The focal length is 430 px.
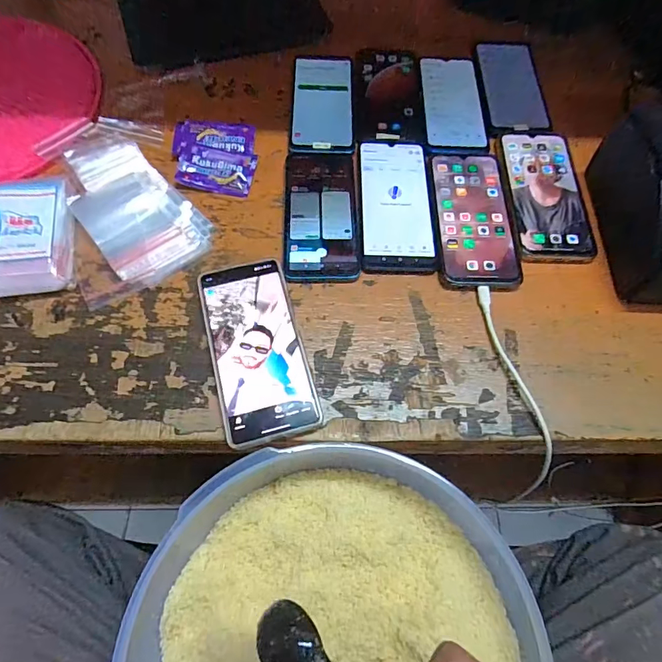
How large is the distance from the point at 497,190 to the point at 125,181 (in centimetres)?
38.7

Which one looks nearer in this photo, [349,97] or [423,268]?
[423,268]

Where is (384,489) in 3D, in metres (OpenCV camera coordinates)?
(0.048, 0.141, 0.384)

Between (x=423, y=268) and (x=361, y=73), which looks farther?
(x=361, y=73)

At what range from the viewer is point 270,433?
349 millimetres

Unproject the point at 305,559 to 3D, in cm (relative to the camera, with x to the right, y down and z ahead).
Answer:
(-2.1, 18.4, 35.0)

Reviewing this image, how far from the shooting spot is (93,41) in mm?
537

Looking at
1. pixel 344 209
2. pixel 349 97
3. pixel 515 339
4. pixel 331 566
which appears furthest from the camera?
pixel 349 97

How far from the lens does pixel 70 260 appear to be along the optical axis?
0.412 m

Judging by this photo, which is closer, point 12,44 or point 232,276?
point 232,276

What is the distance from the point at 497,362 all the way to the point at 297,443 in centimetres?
19.2

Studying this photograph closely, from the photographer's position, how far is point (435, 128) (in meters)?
0.505

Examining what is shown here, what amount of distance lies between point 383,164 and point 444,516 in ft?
1.178

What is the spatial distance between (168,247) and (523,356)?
0.351m

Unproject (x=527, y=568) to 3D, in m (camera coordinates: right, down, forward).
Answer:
(0.242, 0.293, 0.534)

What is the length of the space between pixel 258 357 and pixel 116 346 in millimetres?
129

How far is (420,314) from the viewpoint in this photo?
412 mm

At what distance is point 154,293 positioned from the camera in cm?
40.6

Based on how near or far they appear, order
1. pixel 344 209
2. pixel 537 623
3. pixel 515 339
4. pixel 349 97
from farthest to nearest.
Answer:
pixel 349 97 > pixel 344 209 > pixel 515 339 > pixel 537 623

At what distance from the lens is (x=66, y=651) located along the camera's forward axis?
386mm

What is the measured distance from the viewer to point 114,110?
0.494 m

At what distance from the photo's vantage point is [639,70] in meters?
0.562

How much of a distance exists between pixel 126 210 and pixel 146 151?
8.6 cm
